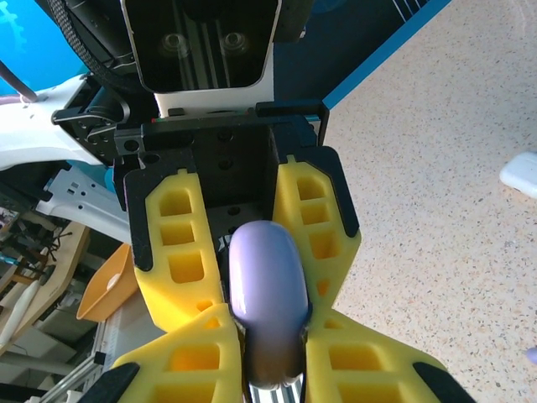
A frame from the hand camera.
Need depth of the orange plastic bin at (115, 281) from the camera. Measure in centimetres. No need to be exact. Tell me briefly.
Approximately 83 cm.
